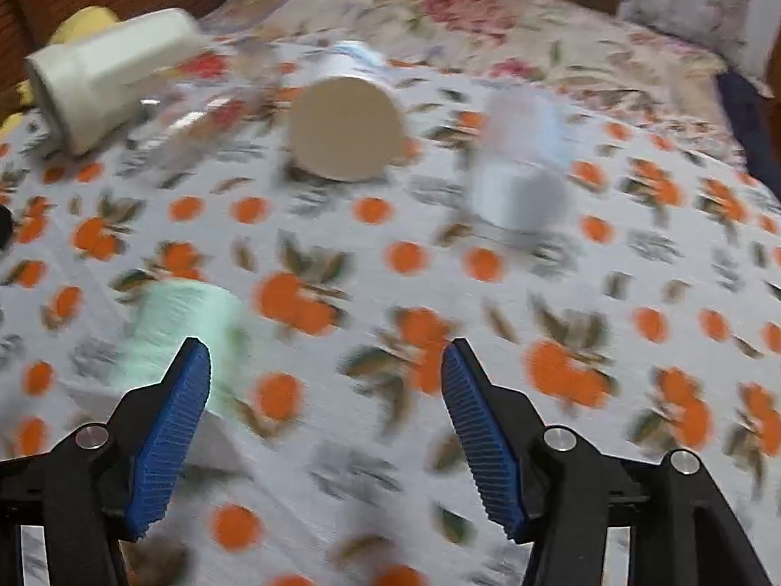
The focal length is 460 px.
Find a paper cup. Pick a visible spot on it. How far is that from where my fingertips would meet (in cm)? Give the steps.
Where the fingertips would meet: pixel (329, 360), depth ≈ 12.9 cm
Paper cup: pixel (346, 128), depth ≈ 25.2 cm
Forward = object depth - fingertip depth = 25.2 - 12.9 = 12.3 cm
Right of the fingertips ≈ 1.1 cm
Down from the fingertips ≈ -9.6 cm
Straight-line distance = √(forward² + right² + down²) = √(12.3² + 1.1² + (-9.6)²) = 15.6 cm
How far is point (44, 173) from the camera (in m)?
0.32
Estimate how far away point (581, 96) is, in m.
0.78
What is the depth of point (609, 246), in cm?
22.8
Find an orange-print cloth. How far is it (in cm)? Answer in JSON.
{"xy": [350, 564], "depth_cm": 14.2}
